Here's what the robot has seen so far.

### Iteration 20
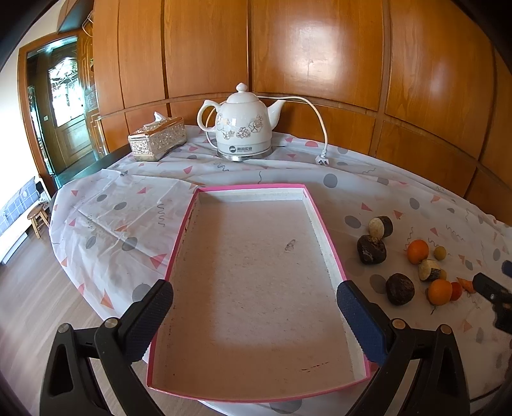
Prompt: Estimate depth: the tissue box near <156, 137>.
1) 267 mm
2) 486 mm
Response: 2


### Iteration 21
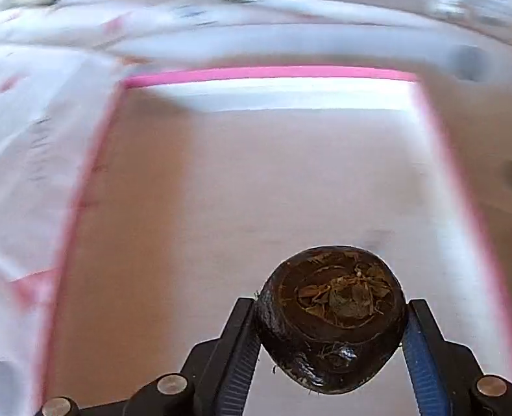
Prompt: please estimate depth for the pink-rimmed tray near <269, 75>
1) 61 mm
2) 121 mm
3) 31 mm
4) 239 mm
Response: 4


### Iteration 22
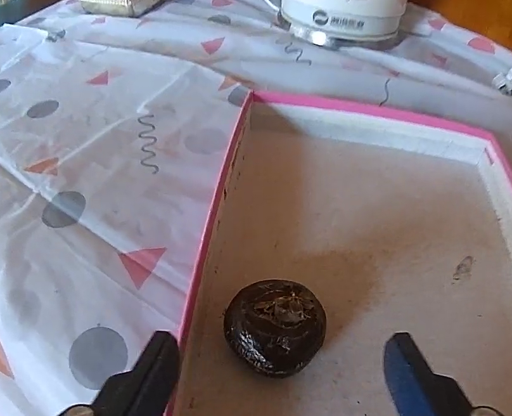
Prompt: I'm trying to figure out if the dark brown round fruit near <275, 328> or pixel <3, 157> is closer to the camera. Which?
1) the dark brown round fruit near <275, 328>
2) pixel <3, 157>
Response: 1

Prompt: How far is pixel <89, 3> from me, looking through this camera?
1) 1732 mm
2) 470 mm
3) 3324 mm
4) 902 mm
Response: 2


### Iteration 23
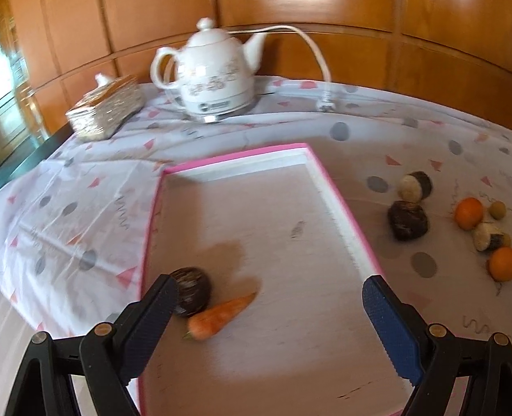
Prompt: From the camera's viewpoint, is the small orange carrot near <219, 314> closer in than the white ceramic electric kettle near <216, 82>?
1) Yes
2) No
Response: 1

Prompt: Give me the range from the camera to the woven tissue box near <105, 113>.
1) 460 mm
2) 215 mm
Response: 1

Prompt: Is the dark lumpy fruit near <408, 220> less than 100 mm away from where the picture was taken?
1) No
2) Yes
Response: 1


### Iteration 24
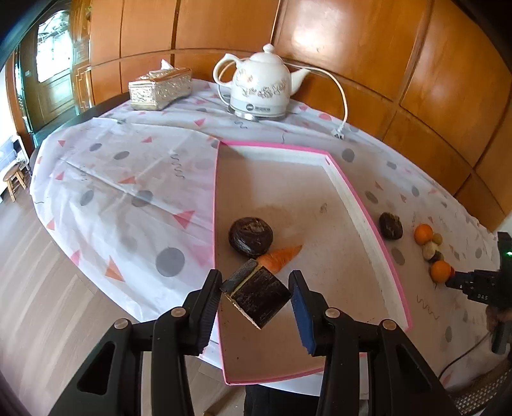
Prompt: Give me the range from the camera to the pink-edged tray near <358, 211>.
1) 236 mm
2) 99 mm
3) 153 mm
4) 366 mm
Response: 1


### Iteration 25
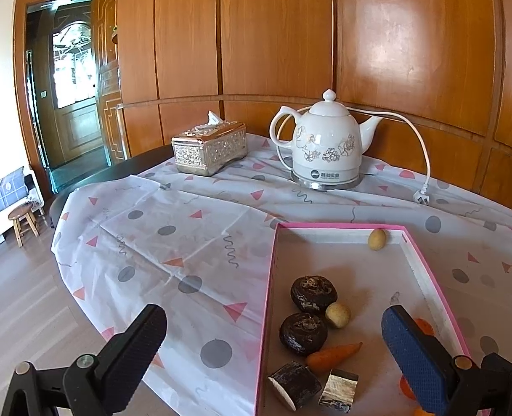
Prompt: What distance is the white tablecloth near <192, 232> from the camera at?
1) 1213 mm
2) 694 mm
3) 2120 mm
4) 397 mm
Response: 4

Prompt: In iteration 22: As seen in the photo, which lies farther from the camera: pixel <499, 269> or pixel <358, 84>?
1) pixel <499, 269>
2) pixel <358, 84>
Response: 2

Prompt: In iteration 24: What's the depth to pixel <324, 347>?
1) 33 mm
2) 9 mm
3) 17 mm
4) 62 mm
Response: 4

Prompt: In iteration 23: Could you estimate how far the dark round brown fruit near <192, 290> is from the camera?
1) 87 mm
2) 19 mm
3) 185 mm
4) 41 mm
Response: 3

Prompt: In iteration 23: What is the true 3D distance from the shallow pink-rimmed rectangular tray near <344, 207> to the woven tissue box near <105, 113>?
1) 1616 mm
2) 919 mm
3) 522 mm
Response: 3

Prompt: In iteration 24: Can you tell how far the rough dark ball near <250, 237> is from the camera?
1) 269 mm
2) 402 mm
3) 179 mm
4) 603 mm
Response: 3

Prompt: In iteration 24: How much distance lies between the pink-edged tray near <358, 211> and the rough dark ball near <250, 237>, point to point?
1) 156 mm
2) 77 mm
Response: 1

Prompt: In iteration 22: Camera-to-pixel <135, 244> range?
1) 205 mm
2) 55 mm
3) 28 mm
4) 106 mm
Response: 1

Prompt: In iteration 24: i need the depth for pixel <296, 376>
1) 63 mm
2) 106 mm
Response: 2

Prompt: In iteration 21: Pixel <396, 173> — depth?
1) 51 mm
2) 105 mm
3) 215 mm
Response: 3

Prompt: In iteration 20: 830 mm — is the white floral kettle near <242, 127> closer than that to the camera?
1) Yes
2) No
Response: 1

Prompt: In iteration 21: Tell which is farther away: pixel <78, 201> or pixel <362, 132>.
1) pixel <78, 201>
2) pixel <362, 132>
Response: 2

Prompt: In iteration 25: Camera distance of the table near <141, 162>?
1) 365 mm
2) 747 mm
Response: 2

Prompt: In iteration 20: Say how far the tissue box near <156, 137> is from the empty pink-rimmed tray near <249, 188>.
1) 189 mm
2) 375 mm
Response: 2

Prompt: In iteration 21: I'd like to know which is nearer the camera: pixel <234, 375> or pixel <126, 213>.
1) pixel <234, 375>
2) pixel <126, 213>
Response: 1

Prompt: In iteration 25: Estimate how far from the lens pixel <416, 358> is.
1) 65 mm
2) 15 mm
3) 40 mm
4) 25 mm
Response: 1

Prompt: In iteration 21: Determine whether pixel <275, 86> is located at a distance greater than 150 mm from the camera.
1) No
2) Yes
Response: 2

